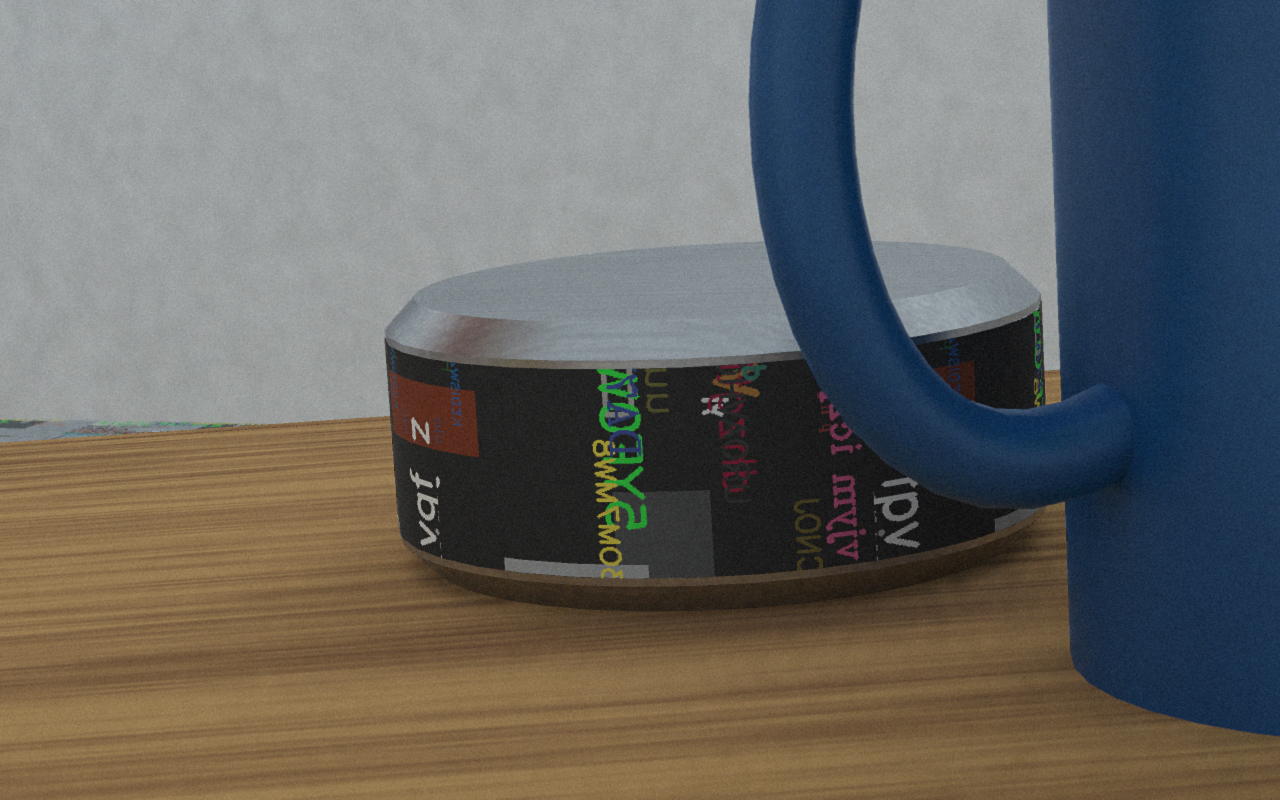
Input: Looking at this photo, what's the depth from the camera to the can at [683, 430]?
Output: 337 mm.
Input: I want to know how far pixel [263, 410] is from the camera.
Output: 4746 mm.
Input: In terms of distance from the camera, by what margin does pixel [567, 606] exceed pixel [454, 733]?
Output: 51 mm.
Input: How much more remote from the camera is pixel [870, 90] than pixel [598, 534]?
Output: 3568 mm.
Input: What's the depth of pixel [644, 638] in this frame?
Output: 333 mm.
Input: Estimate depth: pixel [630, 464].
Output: 339 mm.
